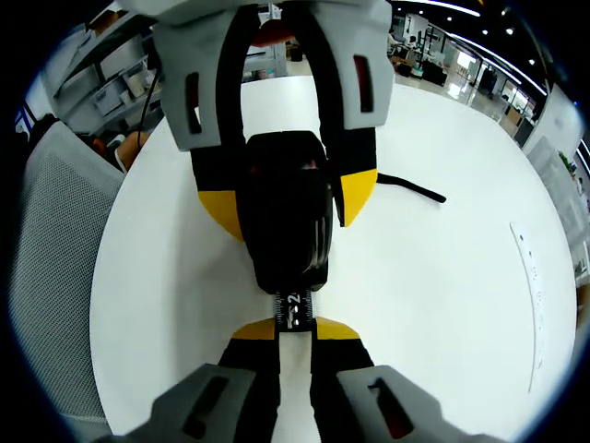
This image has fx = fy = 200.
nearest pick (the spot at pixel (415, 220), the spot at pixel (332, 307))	spot at pixel (332, 307)
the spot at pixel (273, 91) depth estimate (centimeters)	31
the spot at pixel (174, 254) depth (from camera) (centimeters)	15
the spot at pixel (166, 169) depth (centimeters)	21
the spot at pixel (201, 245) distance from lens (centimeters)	16
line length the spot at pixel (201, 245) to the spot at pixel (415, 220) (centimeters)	20
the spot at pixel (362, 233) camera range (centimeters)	16
